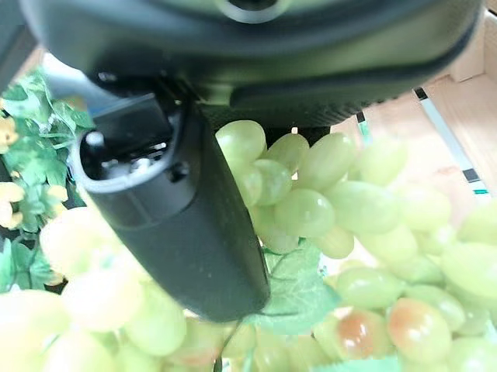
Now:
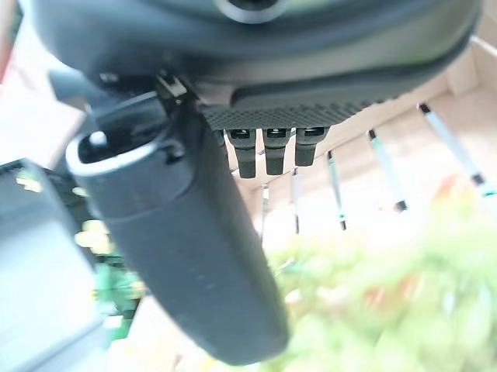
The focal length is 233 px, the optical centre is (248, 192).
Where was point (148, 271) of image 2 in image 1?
on the gripper
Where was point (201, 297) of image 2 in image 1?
moved
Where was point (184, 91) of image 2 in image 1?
on the gripper
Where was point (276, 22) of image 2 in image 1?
on the gripper
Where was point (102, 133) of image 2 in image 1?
on the gripper
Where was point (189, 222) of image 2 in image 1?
moved
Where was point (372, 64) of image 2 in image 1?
on the gripper
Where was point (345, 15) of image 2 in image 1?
on the gripper
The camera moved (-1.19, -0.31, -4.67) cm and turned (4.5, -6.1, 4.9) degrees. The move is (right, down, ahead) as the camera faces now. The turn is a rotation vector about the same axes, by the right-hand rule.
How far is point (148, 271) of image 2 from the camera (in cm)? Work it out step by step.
Match in image 1: it moves with the camera, so can't triangulate
Estimated depth ≈ 6.3 cm
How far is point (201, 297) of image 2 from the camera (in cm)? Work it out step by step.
Match in image 1: it moved, so can't triangulate
Estimated depth ≈ 7.1 cm
